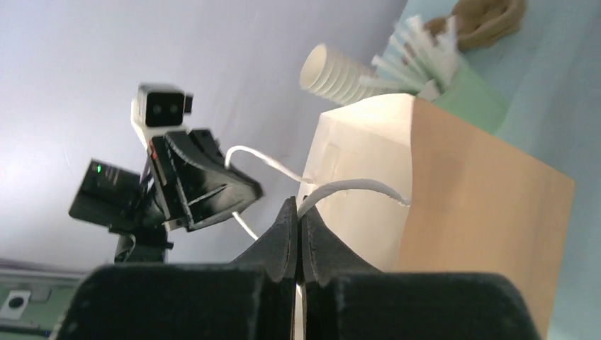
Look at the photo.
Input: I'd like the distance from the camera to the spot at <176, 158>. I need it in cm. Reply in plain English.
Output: From where the picture was taken, the spot at <176, 158> is about 29.5 centimetres away.
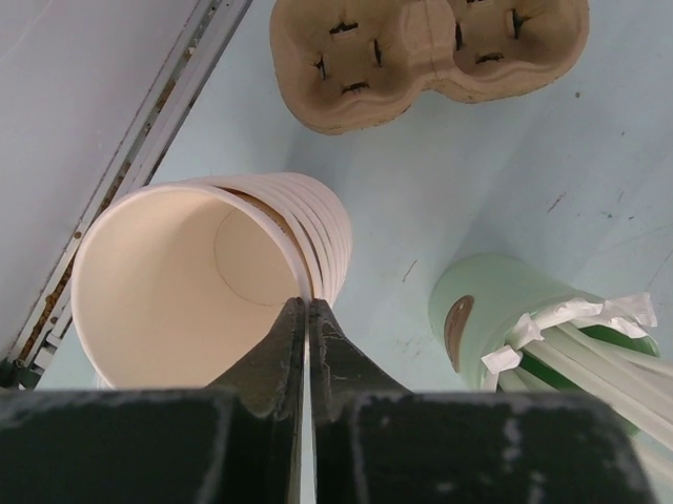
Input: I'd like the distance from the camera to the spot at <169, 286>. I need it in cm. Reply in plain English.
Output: From where the picture was taken, the spot at <169, 286> is about 19.5 centimetres away.
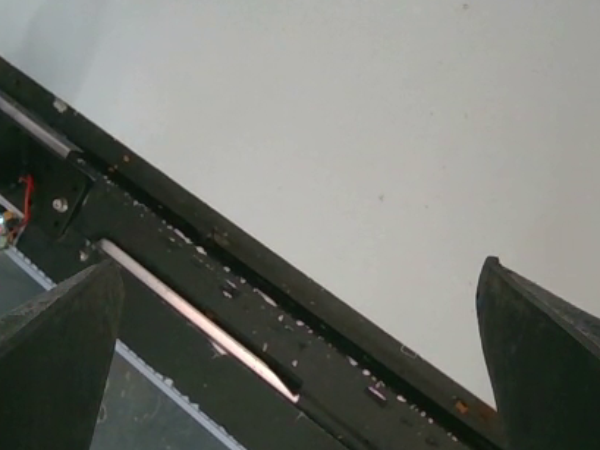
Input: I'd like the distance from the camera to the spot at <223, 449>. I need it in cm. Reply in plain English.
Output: From where the picture was taken, the spot at <223, 449> is about 54.9 centimetres away.
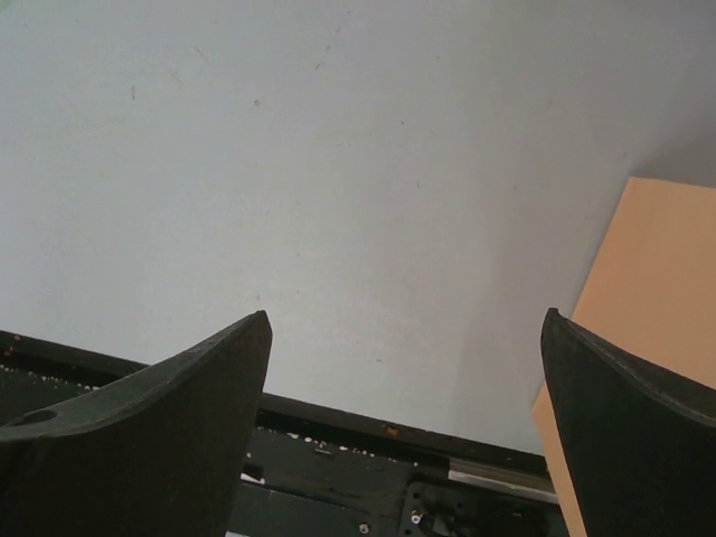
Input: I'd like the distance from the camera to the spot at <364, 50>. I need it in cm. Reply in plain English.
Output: From where the picture was taken, the spot at <364, 50> is about 37.2 centimetres away.
